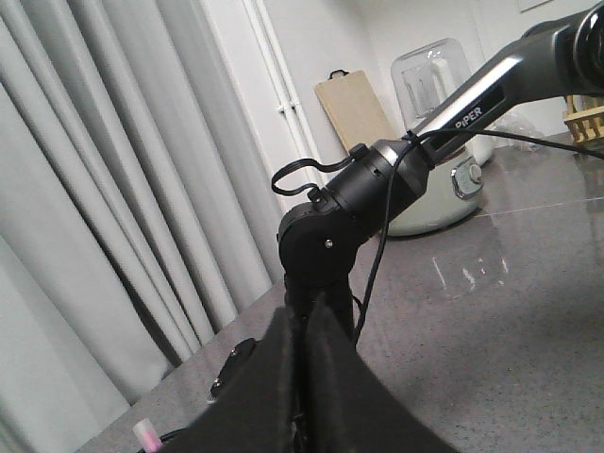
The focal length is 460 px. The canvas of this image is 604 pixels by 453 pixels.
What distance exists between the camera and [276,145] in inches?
40.19

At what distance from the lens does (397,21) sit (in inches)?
54.68

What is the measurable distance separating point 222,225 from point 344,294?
0.562 m

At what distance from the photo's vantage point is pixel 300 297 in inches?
14.26

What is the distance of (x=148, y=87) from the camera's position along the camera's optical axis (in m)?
0.815

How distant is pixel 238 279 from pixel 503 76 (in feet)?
2.201

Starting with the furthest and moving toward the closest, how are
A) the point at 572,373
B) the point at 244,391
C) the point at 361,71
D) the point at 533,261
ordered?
the point at 361,71 → the point at 533,261 → the point at 572,373 → the point at 244,391

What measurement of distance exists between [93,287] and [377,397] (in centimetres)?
69.5

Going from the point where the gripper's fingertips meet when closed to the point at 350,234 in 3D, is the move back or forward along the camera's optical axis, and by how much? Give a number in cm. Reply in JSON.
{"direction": "forward", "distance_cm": 22.5}

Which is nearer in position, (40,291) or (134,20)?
(40,291)

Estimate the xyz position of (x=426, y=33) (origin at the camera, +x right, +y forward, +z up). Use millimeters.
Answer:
(358, 1359, 506)

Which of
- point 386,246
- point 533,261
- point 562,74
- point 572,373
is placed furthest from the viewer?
point 386,246

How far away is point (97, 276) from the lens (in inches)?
27.22

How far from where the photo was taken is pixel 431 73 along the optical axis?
1212mm

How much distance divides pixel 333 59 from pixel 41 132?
0.801m

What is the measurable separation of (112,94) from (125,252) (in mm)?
261

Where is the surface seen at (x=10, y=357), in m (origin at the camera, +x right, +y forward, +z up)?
(-0.365, 0.587, -0.187)

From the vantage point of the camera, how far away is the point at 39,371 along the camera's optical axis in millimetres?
609

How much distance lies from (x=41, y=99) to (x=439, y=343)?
0.627m

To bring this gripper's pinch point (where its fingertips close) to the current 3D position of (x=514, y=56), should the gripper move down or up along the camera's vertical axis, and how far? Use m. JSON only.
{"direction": "up", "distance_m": 0.143}

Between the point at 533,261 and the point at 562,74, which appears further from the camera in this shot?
the point at 533,261

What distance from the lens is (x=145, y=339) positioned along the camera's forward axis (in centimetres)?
74.0

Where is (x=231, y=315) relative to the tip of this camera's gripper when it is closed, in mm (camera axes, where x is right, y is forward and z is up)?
(-131, 749, -167)

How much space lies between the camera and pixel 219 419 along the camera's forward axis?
0.067 m

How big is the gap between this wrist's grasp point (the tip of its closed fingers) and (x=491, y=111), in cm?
28.8

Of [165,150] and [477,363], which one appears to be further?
[165,150]

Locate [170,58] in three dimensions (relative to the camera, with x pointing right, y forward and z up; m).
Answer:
(-0.235, 0.833, 0.265)
